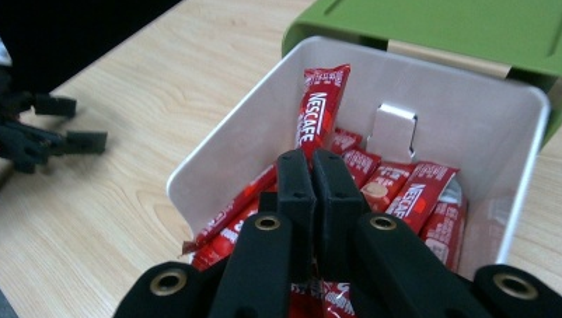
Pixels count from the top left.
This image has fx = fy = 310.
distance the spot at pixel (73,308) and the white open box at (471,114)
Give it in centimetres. ~30.5 cm
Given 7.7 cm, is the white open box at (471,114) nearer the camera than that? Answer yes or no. no
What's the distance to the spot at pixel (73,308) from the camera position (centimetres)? ~22.9 cm
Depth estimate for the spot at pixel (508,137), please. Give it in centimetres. ~15.7 cm
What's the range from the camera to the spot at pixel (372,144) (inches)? ~9.0 in
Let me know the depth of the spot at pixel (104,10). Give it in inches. ~26.6 in
